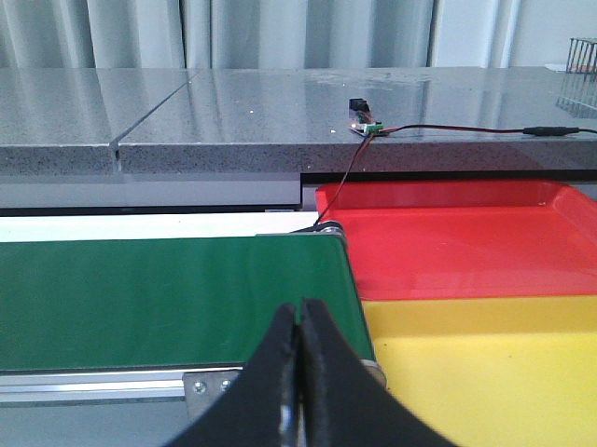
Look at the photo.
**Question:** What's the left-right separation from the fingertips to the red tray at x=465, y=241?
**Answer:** 7.4 inches to the right

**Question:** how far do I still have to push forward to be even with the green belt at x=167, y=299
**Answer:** 6.8 inches

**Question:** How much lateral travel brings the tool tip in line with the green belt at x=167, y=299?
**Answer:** 3.5 inches to the left

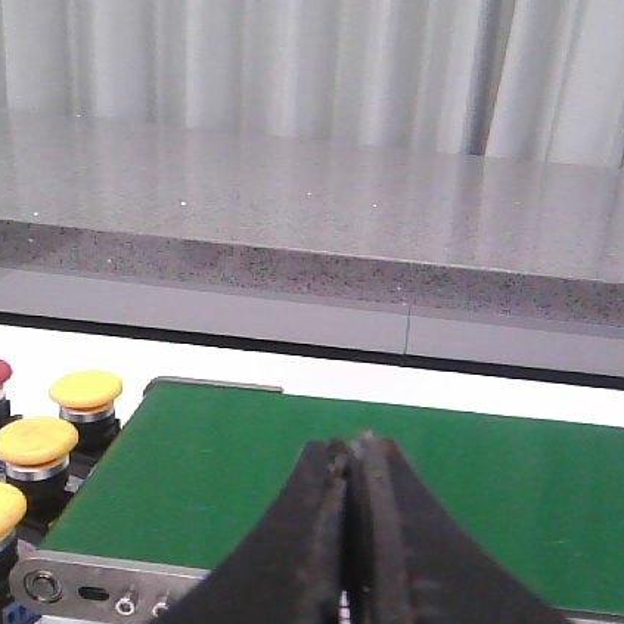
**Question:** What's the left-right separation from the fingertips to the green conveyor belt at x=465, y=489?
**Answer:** 2.3 inches to the right

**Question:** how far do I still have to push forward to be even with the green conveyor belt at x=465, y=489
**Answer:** 8.0 inches

